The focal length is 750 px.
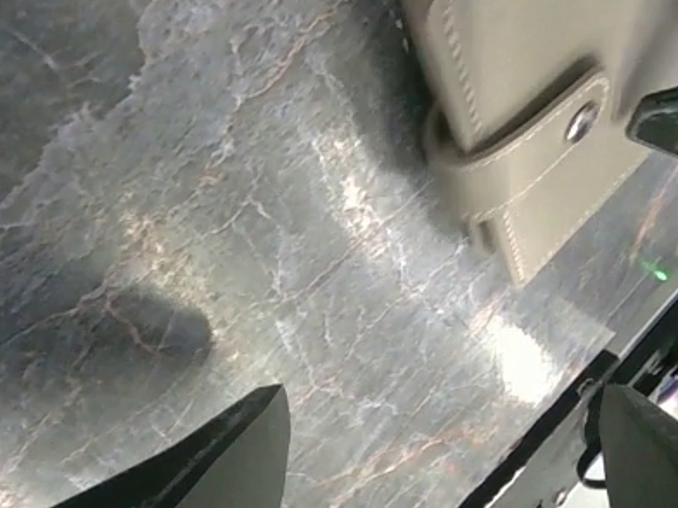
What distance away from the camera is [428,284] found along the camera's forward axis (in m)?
0.195

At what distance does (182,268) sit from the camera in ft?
0.436

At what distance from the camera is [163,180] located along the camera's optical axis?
12.1 cm

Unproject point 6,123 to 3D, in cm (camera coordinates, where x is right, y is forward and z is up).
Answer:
(-4.0, 10.0, 1.6)

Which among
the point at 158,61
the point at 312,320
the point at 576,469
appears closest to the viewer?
the point at 158,61

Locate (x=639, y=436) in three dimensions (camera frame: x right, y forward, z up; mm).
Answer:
(47, 111, -29)

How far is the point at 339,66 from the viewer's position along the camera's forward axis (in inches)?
5.25

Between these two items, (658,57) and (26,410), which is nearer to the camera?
(26,410)

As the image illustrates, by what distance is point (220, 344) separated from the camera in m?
0.150

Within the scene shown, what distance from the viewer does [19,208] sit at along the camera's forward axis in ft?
0.352

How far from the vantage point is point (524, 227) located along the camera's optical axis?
17.6cm

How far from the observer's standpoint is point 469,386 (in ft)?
0.824

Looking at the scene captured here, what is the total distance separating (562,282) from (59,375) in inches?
7.27

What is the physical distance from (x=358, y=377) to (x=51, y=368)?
8.7 cm

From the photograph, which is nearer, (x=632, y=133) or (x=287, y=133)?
(x=287, y=133)

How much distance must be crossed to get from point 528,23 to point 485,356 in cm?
13.8

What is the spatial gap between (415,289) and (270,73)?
0.083 metres

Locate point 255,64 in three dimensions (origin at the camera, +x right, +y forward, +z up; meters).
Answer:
(-0.012, 0.121, 0.029)

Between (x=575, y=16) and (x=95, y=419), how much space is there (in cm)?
11.5

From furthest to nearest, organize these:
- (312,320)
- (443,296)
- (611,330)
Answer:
(611,330) → (443,296) → (312,320)

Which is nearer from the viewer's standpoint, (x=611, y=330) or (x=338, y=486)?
(x=338, y=486)

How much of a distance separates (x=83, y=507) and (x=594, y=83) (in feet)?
0.409

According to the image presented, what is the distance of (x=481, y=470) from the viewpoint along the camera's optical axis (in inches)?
12.22
